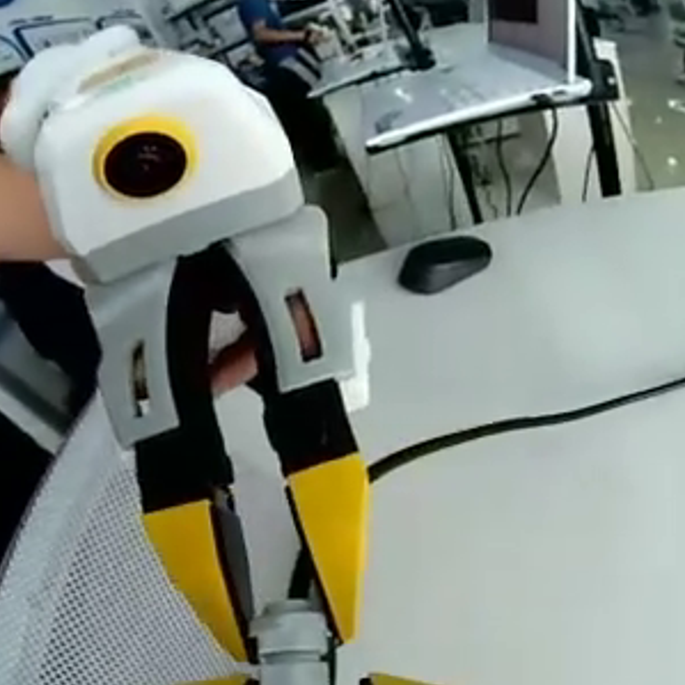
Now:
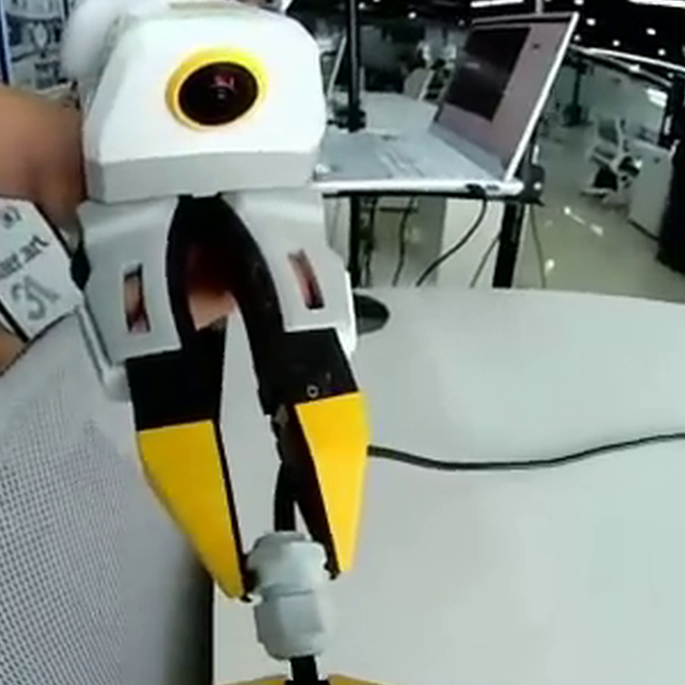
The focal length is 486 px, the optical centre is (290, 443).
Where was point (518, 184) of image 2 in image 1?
[587, 83]
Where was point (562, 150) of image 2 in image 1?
[645, 41]
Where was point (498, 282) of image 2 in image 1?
[607, 191]
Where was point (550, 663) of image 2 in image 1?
[676, 627]
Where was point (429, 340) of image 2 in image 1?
[534, 274]
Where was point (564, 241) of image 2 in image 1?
[673, 135]
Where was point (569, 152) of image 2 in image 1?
[652, 42]
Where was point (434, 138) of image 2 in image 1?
[492, 58]
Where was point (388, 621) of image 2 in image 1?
[502, 591]
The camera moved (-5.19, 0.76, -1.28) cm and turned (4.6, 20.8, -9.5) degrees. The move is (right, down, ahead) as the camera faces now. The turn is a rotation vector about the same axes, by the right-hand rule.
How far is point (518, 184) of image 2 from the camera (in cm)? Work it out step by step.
Match in image 1: (587, 83)
Lens distortion: too large to triangulate
Estimated depth ≈ 47.0 cm
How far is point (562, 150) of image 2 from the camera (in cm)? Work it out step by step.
Match in image 1: (645, 41)
Lens distortion: too large to triangulate
Estimated depth ≈ 384.5 cm
